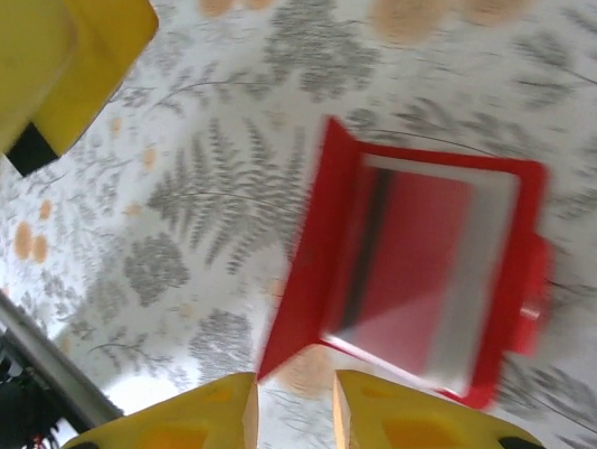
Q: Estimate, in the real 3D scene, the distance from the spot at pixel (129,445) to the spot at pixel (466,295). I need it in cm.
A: Roughly 15.4cm.
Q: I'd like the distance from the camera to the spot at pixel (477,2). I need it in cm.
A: Somewhere near 20.0cm.
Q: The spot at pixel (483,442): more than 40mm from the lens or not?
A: Yes.
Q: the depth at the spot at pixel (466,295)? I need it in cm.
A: Depth: 18.4cm.
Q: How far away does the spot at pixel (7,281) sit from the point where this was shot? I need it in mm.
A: Looks like 466mm.
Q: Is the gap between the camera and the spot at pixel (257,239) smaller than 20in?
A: Yes.
